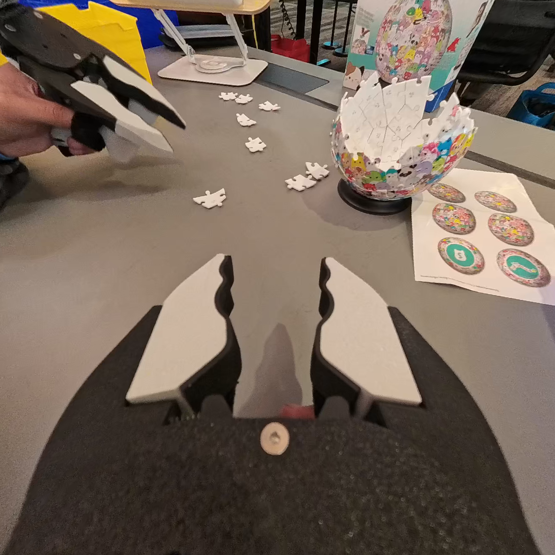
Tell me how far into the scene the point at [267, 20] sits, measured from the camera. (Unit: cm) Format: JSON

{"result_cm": 108.8}

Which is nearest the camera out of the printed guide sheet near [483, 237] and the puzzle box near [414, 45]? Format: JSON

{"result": "printed guide sheet"}

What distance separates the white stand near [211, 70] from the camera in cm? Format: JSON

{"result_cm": 52.7}

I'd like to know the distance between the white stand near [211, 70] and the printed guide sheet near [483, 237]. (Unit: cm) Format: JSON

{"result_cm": 62.8}

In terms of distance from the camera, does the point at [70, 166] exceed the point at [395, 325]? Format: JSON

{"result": true}

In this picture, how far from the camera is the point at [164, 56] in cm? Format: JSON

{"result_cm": 61.2}

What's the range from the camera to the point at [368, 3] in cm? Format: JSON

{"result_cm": 38.8}

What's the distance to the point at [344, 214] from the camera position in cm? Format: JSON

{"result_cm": 27.6}

